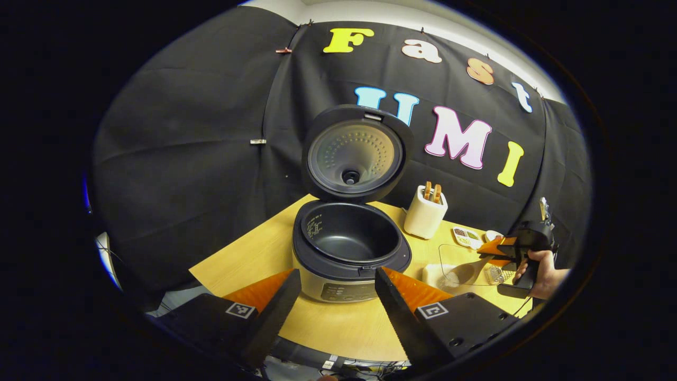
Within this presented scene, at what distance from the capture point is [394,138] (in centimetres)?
30.2

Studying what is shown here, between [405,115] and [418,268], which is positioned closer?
[418,268]

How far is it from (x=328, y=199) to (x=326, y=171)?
8.1 centimetres

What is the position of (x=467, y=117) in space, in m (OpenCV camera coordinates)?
(0.623, -0.428, 0.573)

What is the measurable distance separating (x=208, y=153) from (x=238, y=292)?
794 mm

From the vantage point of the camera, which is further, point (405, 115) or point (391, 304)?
point (405, 115)

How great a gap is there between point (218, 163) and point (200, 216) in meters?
0.316

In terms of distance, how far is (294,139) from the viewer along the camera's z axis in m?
0.881

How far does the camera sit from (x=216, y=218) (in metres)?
0.709

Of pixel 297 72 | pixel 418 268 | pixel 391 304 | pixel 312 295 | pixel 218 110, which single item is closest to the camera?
pixel 391 304

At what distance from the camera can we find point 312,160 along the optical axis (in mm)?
342

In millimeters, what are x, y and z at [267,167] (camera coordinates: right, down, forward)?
(-433, -175, 917)

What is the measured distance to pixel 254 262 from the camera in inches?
13.40

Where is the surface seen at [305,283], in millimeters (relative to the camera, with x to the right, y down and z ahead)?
(-61, 173, 245)

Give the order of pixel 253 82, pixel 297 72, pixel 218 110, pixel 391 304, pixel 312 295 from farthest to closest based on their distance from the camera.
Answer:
pixel 297 72
pixel 253 82
pixel 218 110
pixel 312 295
pixel 391 304

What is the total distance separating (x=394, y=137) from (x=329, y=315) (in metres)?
0.417

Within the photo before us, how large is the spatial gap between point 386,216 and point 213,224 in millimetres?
855

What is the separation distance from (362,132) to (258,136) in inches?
30.67

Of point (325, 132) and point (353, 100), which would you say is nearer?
point (325, 132)

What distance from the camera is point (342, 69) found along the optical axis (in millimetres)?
690

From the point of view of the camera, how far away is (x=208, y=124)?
520 millimetres

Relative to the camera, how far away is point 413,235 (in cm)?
58.5

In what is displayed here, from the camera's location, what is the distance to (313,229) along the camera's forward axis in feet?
1.277
